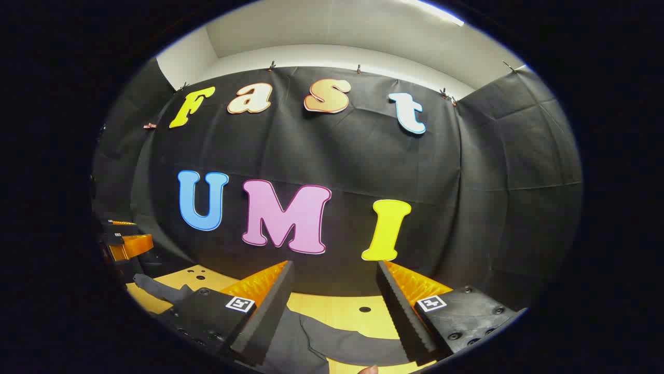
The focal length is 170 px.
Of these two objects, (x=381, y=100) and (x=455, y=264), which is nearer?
(x=455, y=264)

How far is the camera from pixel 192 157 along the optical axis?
53.8 cm

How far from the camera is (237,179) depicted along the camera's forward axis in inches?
23.84

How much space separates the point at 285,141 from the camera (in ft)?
2.038

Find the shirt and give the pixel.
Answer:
(296,348)

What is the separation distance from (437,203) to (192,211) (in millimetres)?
1148

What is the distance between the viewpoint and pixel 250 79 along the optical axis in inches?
23.78

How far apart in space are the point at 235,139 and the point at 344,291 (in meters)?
0.932

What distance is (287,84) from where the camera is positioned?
66.6 centimetres

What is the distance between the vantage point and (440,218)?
2.201 ft

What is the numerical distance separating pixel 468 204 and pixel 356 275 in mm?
653

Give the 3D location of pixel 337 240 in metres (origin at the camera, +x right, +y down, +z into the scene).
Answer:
(0.021, 0.221, 0.635)

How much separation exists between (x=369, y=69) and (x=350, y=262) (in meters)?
1.237

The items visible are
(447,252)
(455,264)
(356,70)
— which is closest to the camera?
(455,264)

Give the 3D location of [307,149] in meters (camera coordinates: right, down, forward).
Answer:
(-0.099, -0.185, 0.626)

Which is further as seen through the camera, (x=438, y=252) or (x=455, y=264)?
(x=438, y=252)

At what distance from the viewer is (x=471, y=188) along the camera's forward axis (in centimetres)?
60.7

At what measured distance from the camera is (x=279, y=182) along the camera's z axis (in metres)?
0.614
